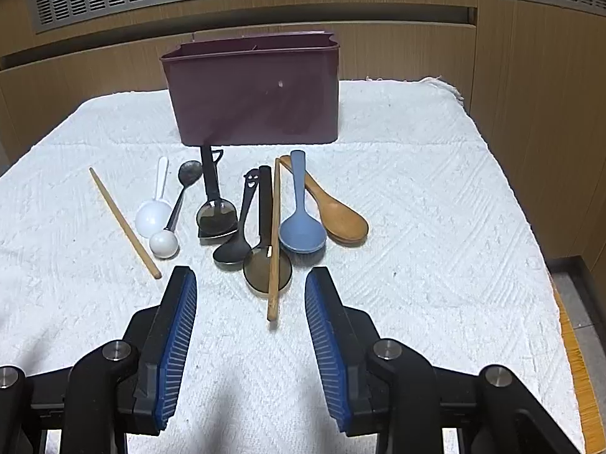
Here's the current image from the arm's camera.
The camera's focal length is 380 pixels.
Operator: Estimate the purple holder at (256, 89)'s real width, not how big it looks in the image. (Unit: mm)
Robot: roughly 179 mm
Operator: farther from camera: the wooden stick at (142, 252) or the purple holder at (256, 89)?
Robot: the purple holder
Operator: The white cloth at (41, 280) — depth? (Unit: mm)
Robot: roughly 272 mm
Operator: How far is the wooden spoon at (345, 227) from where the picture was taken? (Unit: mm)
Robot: roughly 279 mm
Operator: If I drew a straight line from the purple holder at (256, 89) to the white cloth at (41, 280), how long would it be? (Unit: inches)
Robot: roughly 10.7 in
